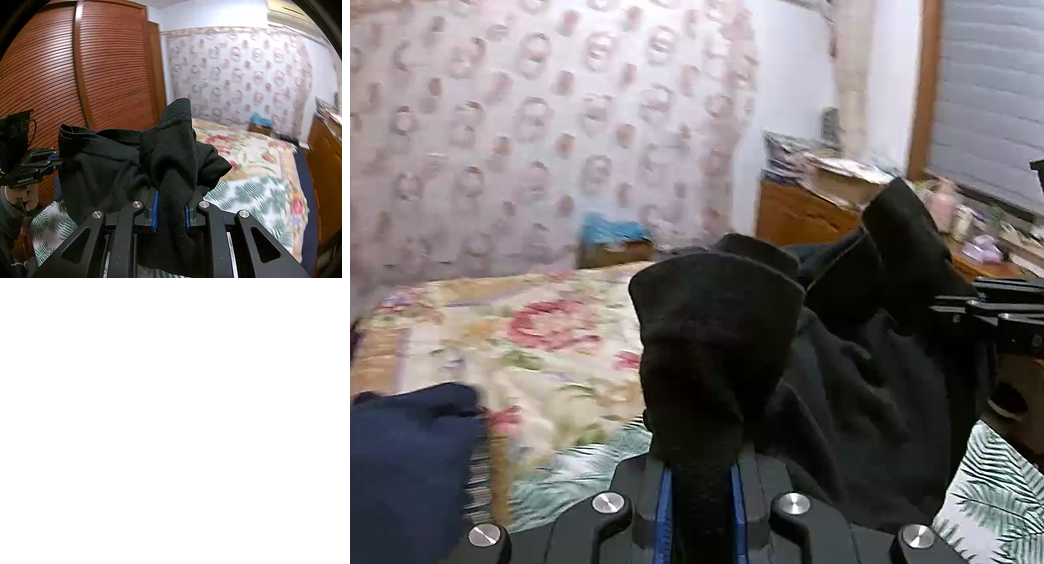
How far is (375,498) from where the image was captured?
0.504 feet

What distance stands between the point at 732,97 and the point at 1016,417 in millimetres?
2037

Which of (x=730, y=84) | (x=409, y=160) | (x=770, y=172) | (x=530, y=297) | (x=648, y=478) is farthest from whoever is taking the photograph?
(x=770, y=172)

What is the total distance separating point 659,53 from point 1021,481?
2.120 m

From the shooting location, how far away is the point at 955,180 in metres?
1.679

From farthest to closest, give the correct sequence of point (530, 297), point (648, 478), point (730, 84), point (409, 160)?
point (730, 84) → point (409, 160) → point (530, 297) → point (648, 478)

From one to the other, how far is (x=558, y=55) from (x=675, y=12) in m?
0.632

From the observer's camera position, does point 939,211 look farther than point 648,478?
Yes

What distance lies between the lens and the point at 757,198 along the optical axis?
7.841ft

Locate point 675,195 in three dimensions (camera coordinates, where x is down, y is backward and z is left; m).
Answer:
(-0.467, -2.154, 0.118)

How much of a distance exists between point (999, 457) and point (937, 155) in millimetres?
1855

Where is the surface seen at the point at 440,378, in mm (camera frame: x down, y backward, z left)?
(203, -775, 585)

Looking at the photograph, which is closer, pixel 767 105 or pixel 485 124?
pixel 485 124

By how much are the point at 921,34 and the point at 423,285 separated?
2511 mm

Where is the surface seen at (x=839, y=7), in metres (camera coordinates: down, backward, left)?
(-1.601, -1.843, -0.797)

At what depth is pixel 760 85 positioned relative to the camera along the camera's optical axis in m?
2.116

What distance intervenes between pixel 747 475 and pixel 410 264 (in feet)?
6.959

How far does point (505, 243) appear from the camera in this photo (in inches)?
72.80

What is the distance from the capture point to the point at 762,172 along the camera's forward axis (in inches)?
92.13

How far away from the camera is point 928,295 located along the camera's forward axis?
0.673 ft

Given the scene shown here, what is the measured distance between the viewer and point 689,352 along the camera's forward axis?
100 millimetres

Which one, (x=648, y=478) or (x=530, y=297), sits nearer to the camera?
(x=648, y=478)

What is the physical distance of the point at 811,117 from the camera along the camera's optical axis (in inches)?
91.57
